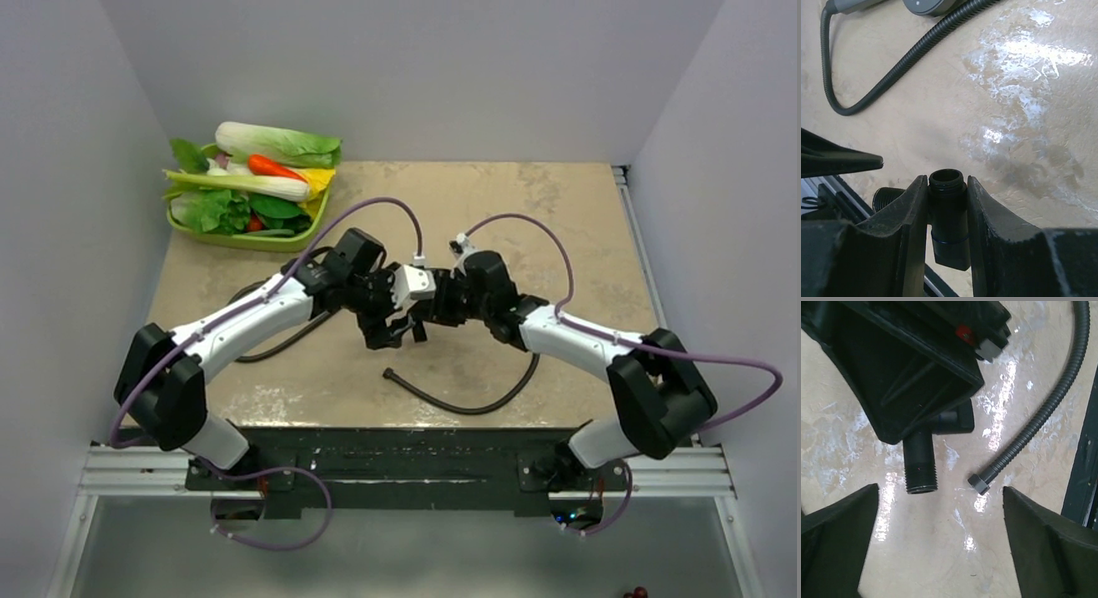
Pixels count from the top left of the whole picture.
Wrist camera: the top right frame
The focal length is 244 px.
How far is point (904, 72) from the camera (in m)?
0.31
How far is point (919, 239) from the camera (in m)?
0.10
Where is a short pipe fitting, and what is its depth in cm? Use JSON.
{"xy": [947, 216], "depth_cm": 13.7}
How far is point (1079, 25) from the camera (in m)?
0.17
